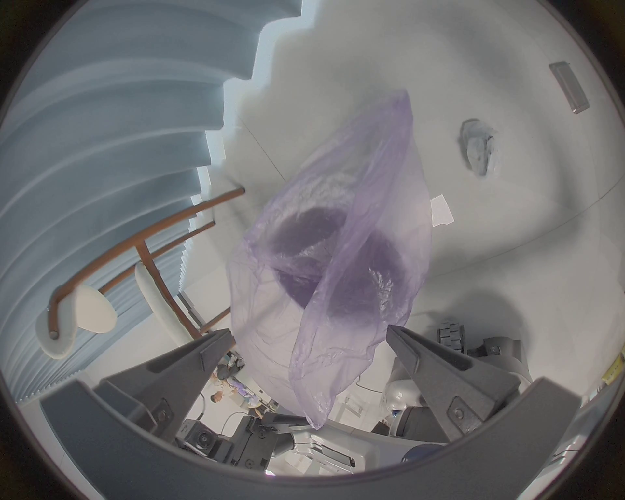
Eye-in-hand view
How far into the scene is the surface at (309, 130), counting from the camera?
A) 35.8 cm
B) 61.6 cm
A)
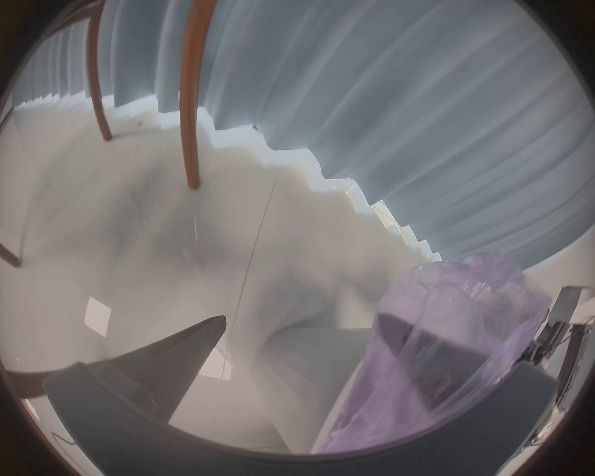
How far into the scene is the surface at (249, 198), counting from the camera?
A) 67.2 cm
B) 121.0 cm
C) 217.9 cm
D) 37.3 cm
D)
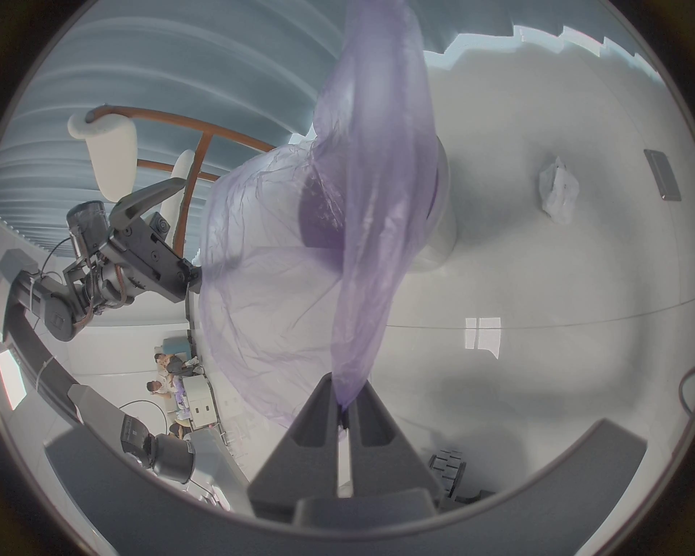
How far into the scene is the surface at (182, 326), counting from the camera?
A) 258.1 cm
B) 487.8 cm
A)
